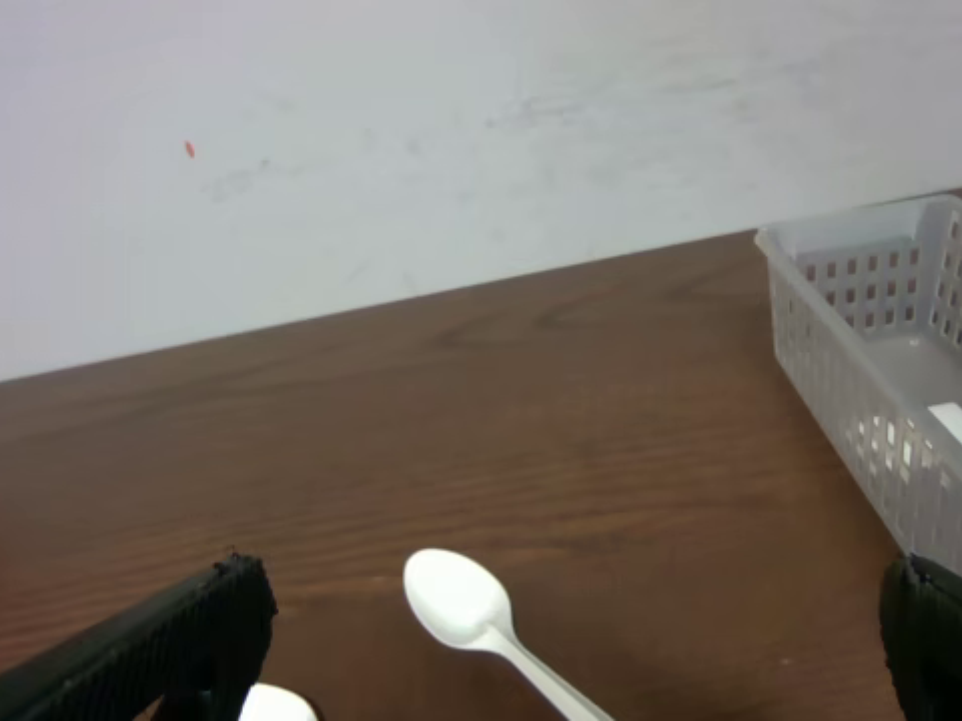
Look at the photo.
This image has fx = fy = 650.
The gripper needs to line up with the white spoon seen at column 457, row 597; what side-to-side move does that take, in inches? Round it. Left 2 inches.
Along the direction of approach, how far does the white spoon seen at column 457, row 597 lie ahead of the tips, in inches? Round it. ~6 inches.
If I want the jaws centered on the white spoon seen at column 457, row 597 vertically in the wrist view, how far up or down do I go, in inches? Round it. Down 6 inches.
